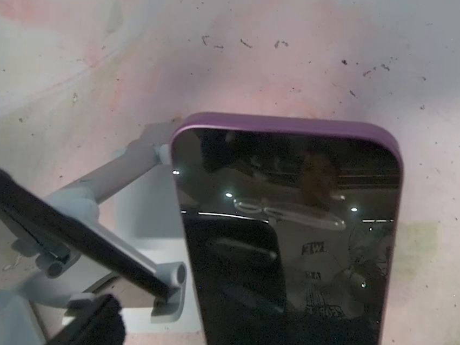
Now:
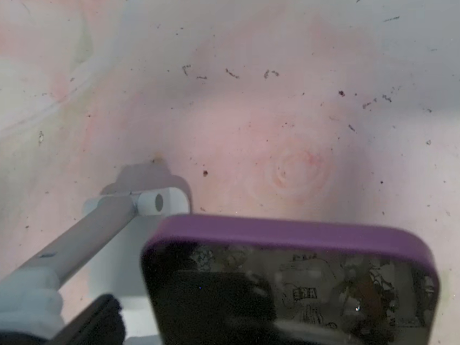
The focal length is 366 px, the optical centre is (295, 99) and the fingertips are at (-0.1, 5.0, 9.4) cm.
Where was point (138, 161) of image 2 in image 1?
[160, 121]
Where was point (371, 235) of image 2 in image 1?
[351, 126]
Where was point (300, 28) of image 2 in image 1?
[308, 3]
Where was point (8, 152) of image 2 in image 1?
[45, 110]
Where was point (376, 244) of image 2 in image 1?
[353, 131]
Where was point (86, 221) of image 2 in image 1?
[115, 162]
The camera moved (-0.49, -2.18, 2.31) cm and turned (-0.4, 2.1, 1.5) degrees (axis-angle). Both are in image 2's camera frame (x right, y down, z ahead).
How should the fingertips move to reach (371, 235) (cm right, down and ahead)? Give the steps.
In image 1: (351, 126)
Lens distortion: small
With the camera's turn undone = (351, 126) rotated by (0.4, -2.1, -1.5) degrees = (338, 122)
Parallax in y = 122 - 235 = -113 px
Pixels from centre = 122 - 99 = 23 px
Depth = (focal length × move down - pixels from centre × move ahead) / parallax = (366 × (-2.18) - 23 × 2.31) / (-113) = (-797.88 - 53.13) / (-113) = -851.01 / (-113) = 7.5 cm
Right of the camera ≈ 1.6 cm
Down from the camera ≈ 2.6 cm
Offset = (right, down, depth) - fingertips = (1.6, 2.6, 7.5) - (-0.1, 5.0, 9.4) = (1.7, -2.4, -1.9) cm
Would the fingertips close on that exact spot? no
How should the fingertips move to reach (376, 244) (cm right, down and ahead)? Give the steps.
In image 1: (353, 131)
Lens distortion: small
With the camera's turn undone = (353, 131) rotated by (0.4, -2.1, -1.5) degrees = (340, 127)
Parallax in y = 127 - 244 = -117 px
Pixels from centre = 127 - 99 = 28 px
Depth = (focal length × move down - pixels from centre × move ahead) / parallax = (366 × (-2.18) - 28 × 2.31) / (-117) = (-797.88 - 64.68) / (-117) = -862.56 / (-117) = 7.4 cm
Right of the camera ≈ 1.6 cm
Down from the camera ≈ 2.7 cm
Offset = (right, down, depth) - fingertips = (1.6, 2.7, 7.4) - (-0.1, 5.0, 9.4) = (1.7, -2.3, -2.0) cm
Would the fingertips close on that exact spot? no
